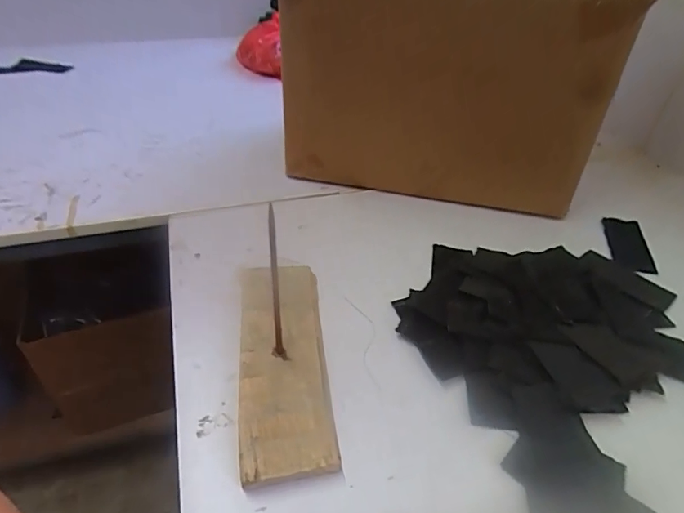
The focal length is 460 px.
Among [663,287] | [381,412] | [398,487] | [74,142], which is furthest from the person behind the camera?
[74,142]

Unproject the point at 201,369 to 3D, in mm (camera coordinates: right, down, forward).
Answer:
(-147, 119, 483)

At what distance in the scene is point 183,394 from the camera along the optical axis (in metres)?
0.458

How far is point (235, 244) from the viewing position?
2.081ft

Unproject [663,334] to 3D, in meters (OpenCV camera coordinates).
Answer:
(0.366, 0.089, 0.524)

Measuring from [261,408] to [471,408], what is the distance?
20.2cm

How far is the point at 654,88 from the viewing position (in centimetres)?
83.1

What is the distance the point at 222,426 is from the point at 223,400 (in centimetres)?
2.7

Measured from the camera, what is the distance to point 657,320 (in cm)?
54.6

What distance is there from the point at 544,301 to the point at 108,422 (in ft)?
3.352

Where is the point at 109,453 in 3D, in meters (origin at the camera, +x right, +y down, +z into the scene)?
(-0.576, 0.488, 1.138)

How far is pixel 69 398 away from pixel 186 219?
0.641 metres

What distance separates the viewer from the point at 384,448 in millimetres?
418

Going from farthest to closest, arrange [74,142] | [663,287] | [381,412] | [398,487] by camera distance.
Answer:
[74,142] → [663,287] → [381,412] → [398,487]

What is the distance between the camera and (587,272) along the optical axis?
583 millimetres

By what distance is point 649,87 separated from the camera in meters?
0.832

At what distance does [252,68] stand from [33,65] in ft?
1.765

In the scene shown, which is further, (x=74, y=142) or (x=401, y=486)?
(x=74, y=142)

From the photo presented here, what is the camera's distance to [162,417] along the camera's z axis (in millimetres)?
1106

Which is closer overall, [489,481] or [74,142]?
[489,481]

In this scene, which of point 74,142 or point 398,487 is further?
point 74,142

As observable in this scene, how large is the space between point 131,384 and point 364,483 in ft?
2.723

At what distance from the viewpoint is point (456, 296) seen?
55.6 centimetres
